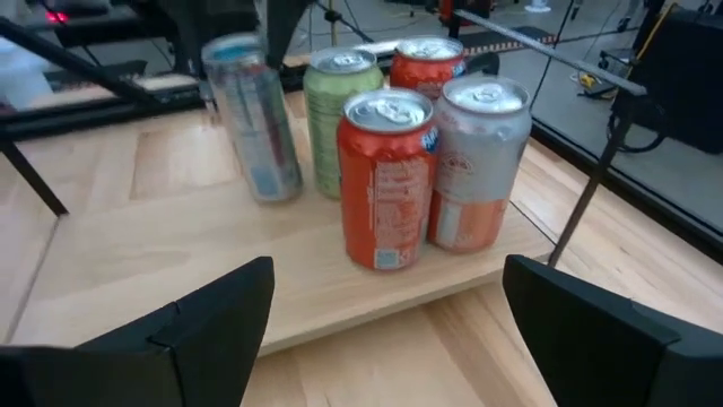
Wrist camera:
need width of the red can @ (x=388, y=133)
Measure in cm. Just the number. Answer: 6.0
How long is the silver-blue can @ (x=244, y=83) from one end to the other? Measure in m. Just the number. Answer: 0.143
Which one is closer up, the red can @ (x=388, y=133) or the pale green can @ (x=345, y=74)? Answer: red can
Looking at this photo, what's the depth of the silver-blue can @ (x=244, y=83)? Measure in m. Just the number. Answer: 0.265
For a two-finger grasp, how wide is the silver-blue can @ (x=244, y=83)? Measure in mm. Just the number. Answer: 49
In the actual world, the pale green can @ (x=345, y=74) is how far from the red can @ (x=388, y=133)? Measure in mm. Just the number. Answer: 91
